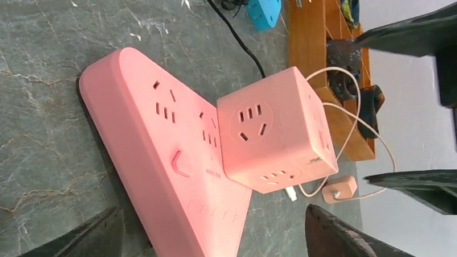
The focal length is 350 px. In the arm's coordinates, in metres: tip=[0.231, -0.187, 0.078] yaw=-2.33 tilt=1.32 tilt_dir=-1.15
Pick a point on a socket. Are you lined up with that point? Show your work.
Socket: at (154, 119)
Where the gripper would land if lowered vertically: (104, 222)
Gap right in the picture ≈ -0.004 m
Gap up in the picture ≈ 0.050 m
Picture right, in the arm's axes = (cos(yaw), sin(yaw)) = (cos(-2.33), sin(-2.33)) = (-0.688, -0.725)
Picture up, in the arm's axes = (-sin(yaw), cos(yaw)) = (0.725, -0.688)
Move = gap right · picture right + gap up · picture up = -0.004 · (-0.688, -0.725) + 0.050 · (0.725, -0.688) = (0.039, -0.032) m
New position = tip + move = (0.231, -0.187) + (0.039, -0.032) = (0.270, -0.219) m
Length of the move = √(0.039² + (-0.032)²) = 0.050 m
Lined up (within 0.02 m)? 0.050 ≥ 0.02, so no
